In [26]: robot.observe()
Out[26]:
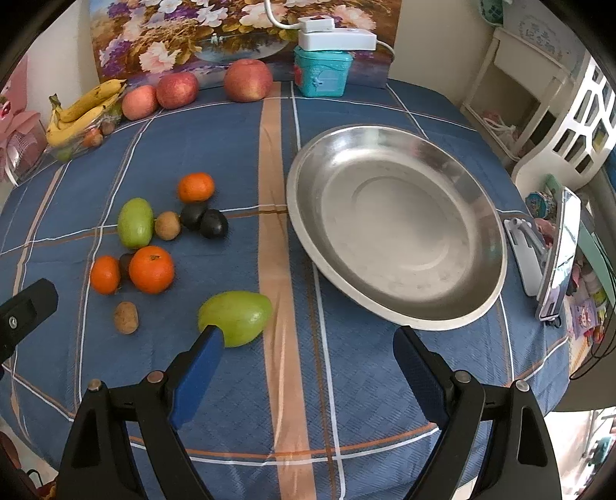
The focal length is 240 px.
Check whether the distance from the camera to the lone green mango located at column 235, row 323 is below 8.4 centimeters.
no
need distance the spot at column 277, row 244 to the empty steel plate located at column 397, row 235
Close to 11.3 centimeters.
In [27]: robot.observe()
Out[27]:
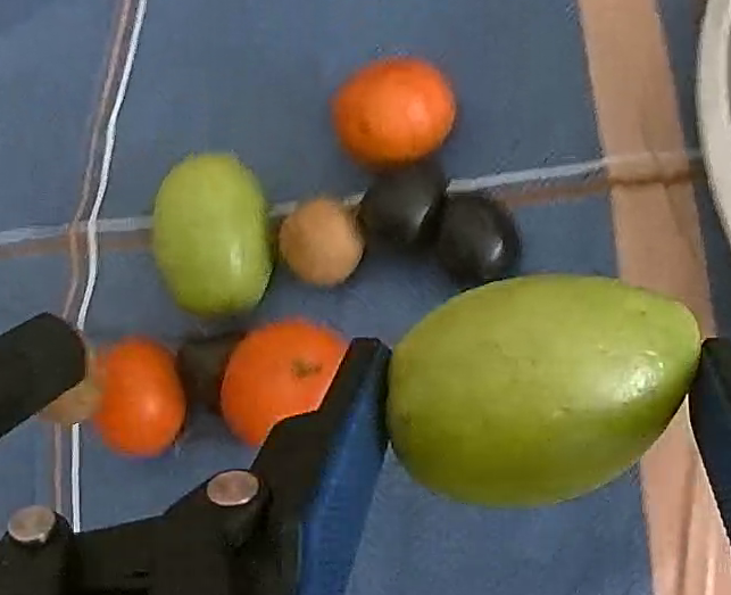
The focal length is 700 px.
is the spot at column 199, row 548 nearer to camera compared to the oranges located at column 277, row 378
yes
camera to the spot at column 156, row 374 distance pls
I'd estimate 20.7 centimeters.
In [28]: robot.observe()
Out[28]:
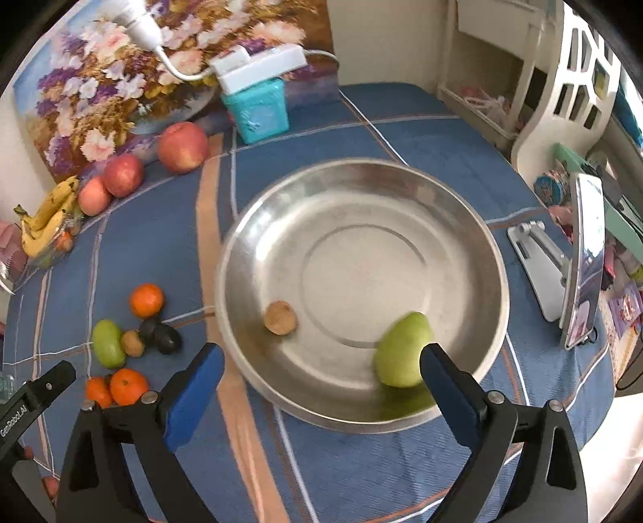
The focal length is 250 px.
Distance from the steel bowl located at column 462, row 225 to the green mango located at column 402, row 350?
My estimate is 13.0 centimeters.
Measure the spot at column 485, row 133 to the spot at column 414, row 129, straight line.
roughly 18.5 centimeters
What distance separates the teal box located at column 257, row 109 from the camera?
I'd say 26.2 centimeters.
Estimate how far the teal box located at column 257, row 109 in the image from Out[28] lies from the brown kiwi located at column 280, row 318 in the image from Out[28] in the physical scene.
Just about 27.0 centimeters.
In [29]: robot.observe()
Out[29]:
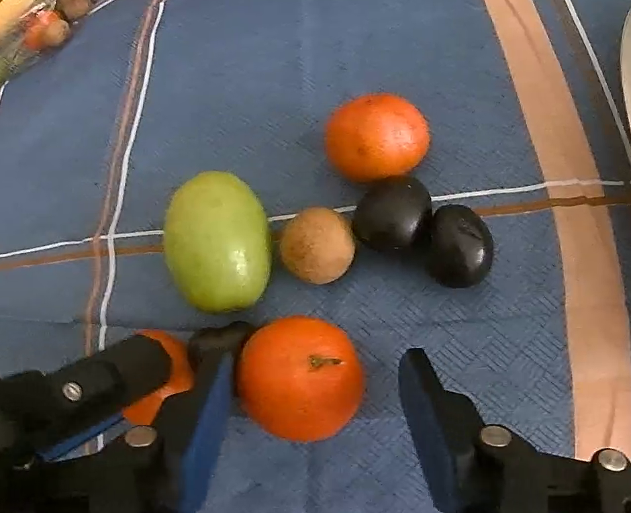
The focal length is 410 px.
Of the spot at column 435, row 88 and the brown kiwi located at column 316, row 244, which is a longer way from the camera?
That would be the spot at column 435, row 88.
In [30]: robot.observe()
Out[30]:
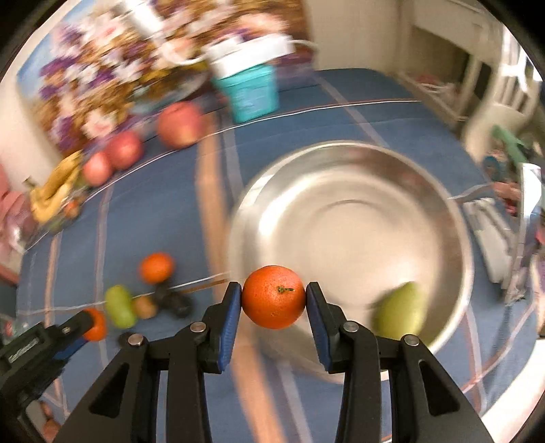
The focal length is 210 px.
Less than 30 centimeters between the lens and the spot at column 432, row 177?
yes
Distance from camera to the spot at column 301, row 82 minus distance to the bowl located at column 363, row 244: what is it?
Estimated 12.8 centimeters.
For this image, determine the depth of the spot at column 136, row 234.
It's roughly 24.1 centimeters from the lens.
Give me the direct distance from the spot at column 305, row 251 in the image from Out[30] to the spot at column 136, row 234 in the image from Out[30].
Close to 21.9 centimeters.
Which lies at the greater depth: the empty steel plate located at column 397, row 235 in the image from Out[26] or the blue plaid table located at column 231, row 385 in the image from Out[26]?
The empty steel plate.
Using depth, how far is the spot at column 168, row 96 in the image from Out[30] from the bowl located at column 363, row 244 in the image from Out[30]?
Straight line: 39.4 centimeters.
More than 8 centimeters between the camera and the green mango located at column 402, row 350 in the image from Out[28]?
yes
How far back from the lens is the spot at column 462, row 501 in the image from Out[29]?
It's 6.5 centimeters away.
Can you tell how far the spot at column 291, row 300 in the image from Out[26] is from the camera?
18.2 centimeters.
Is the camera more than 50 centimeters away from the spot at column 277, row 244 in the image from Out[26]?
no
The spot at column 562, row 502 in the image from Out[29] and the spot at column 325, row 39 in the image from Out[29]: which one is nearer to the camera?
Looks like the spot at column 562, row 502 in the image from Out[29].
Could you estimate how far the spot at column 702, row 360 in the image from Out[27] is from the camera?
10.1 centimeters, roughly.
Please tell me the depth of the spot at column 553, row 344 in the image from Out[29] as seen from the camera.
12.1 centimeters, roughly.
